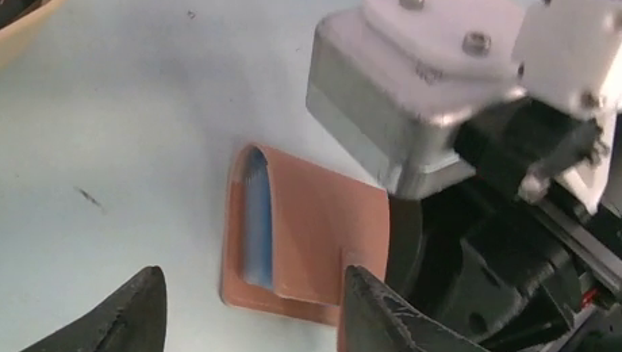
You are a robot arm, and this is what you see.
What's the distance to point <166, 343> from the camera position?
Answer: 22.2 cm
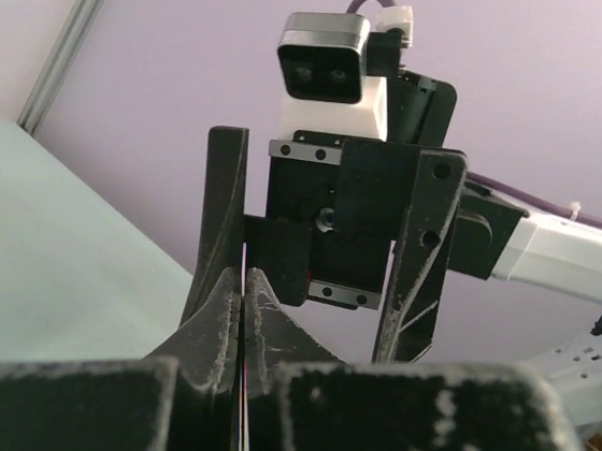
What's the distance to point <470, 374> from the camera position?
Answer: 3.5 cm
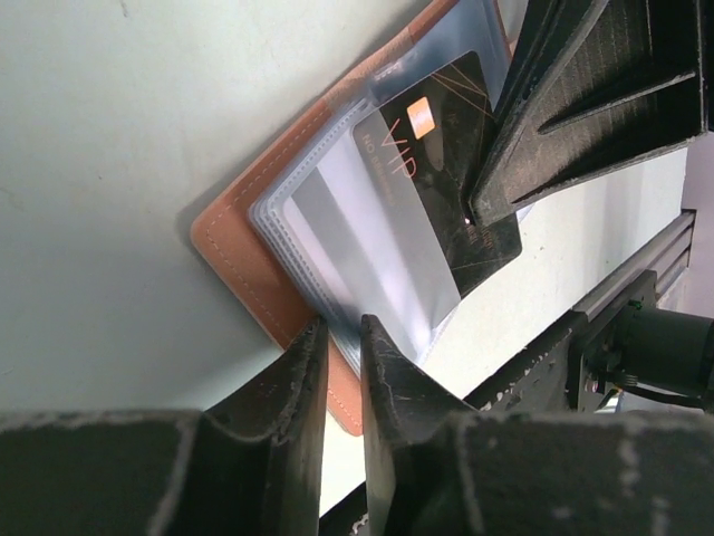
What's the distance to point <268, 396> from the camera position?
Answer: 8.4 cm
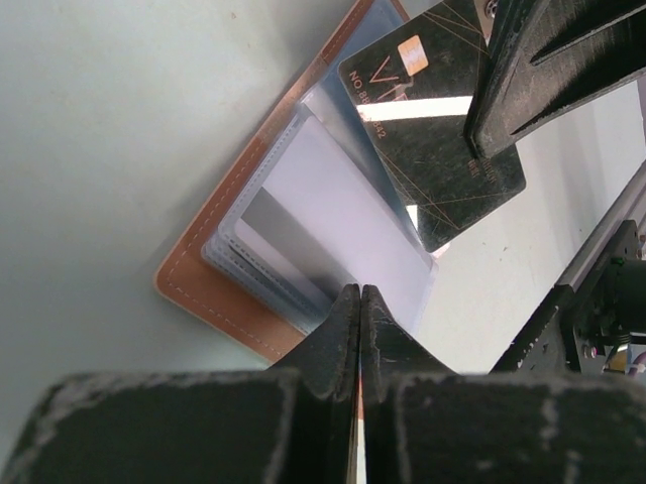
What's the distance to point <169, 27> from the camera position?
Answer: 13.1 cm
